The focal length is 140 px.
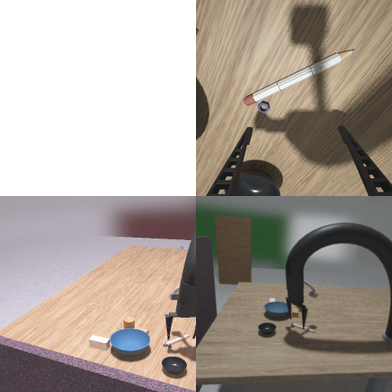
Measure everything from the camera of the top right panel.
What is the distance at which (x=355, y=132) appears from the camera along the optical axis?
18.9 centimetres

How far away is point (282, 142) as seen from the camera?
192mm

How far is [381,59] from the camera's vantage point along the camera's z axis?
0.15 meters

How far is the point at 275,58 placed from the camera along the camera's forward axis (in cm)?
14.9

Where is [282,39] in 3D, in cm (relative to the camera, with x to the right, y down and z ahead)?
(-1.3, -6.1, 14.2)

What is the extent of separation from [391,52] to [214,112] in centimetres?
21.7

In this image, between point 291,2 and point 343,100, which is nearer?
point 291,2

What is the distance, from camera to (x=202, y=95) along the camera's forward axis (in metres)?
0.16

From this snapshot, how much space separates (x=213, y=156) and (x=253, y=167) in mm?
62

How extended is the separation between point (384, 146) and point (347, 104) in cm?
8.7

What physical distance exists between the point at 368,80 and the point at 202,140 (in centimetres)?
23.1

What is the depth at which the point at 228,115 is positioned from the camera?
0.571 ft

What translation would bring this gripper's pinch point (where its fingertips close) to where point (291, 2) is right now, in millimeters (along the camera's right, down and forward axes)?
(-4, -120, -9)

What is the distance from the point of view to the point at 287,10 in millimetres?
133

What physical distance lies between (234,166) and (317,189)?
14.0 centimetres

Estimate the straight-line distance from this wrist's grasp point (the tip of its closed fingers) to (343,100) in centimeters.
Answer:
7.1

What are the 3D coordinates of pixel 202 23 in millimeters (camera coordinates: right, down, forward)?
(-93, -75, 134)

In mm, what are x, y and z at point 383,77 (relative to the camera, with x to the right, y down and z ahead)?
(99, -23, 161)

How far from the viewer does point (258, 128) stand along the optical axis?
183 millimetres

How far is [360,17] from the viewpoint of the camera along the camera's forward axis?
138 millimetres

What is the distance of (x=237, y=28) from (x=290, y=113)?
11.2cm
